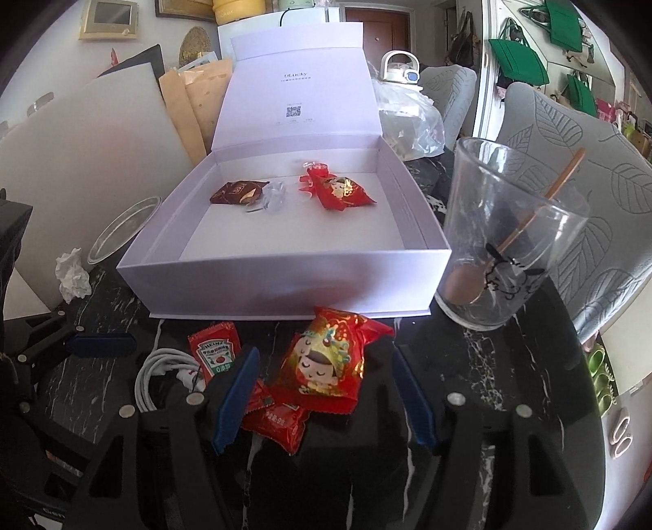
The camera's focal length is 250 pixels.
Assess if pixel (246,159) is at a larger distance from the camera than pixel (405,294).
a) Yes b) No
a) Yes
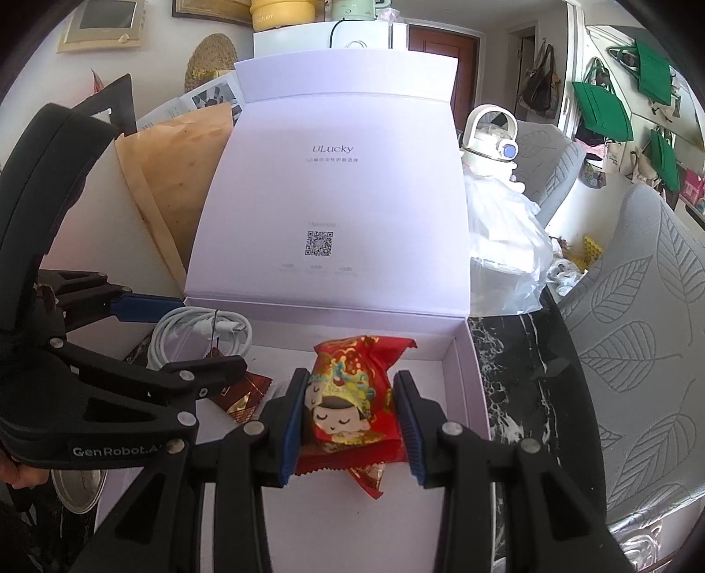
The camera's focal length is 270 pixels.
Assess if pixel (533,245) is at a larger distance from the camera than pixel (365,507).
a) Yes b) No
a) Yes
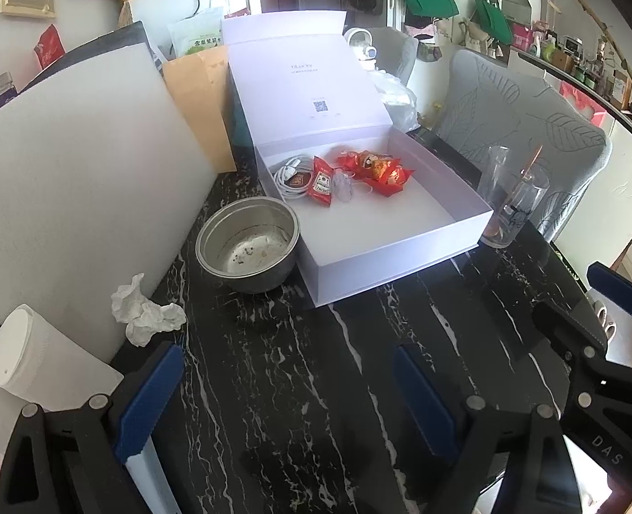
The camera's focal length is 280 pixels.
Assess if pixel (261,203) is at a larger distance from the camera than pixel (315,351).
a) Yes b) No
a) Yes
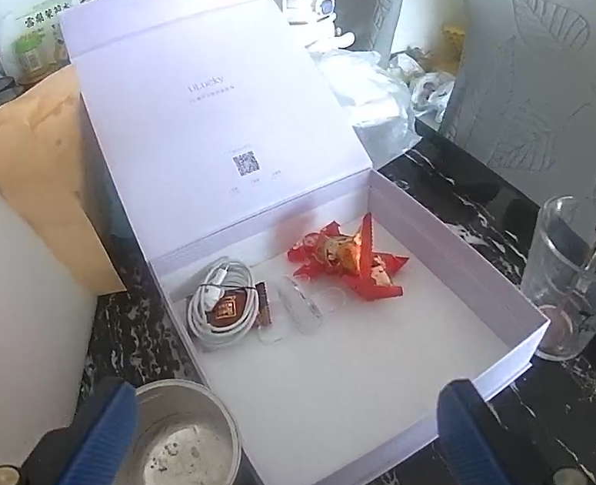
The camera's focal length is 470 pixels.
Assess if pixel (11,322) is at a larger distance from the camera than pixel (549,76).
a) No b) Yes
a) No
